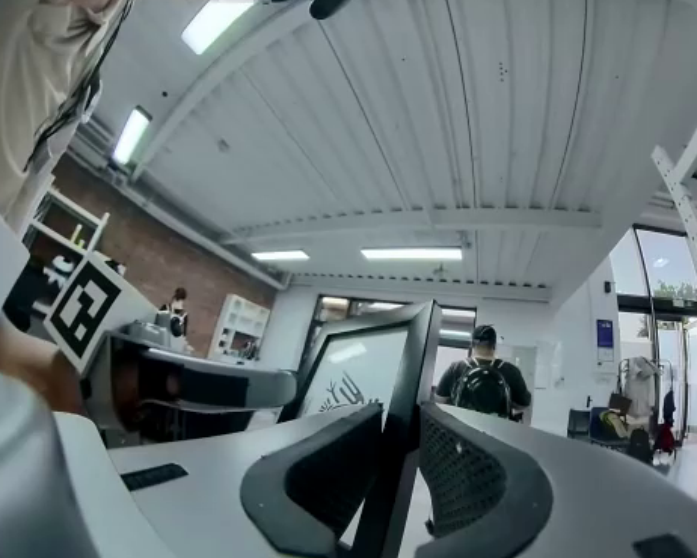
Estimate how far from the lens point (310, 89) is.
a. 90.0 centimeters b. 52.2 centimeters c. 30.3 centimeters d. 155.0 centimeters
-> d. 155.0 centimeters
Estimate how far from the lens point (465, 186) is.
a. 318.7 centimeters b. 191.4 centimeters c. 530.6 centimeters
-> b. 191.4 centimeters
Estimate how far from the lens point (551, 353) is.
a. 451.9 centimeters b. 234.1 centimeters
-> b. 234.1 centimeters
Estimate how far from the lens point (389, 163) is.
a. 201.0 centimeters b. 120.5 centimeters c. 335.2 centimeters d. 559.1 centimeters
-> a. 201.0 centimeters
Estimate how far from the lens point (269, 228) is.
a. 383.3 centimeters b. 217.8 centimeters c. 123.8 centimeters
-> a. 383.3 centimeters
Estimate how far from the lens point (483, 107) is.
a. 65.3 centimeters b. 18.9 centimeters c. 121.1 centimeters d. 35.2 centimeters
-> c. 121.1 centimeters
